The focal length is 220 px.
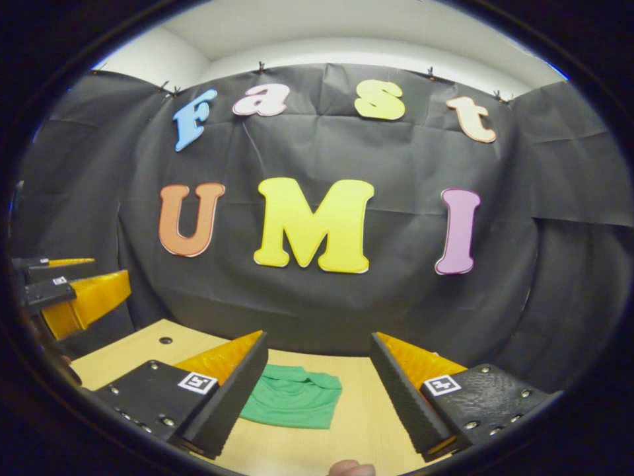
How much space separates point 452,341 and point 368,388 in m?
0.371

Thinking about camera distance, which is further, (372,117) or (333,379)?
(372,117)

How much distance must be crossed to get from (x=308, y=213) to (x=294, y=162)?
0.198 m

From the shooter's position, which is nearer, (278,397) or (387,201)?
(278,397)

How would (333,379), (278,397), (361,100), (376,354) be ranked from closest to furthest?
(376,354) < (278,397) < (333,379) < (361,100)

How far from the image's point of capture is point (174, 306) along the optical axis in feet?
2.114

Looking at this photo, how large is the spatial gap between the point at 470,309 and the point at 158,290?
45.95 inches

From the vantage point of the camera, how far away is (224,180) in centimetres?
65.1

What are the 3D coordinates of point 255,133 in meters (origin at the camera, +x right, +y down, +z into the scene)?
(-0.221, -0.425, 0.649)

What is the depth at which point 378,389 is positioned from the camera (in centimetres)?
41.9

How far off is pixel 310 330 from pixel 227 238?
1.398 ft

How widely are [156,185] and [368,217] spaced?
2.720ft

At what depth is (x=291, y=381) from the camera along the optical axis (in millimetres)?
444

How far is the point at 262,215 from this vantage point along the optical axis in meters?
0.636

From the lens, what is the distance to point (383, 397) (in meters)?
0.380

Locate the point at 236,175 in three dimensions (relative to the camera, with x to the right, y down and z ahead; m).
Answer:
(-0.271, -0.240, 0.652)

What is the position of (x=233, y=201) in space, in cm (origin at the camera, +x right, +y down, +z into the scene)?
(-27.4, -13.5, 64.8)

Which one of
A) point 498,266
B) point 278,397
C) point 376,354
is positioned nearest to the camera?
point 376,354

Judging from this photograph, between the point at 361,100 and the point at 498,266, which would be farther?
the point at 361,100

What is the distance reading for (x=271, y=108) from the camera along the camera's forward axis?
65.4cm

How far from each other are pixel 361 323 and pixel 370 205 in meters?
0.410

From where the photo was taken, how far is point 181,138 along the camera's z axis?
658mm

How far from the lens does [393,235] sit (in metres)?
0.593
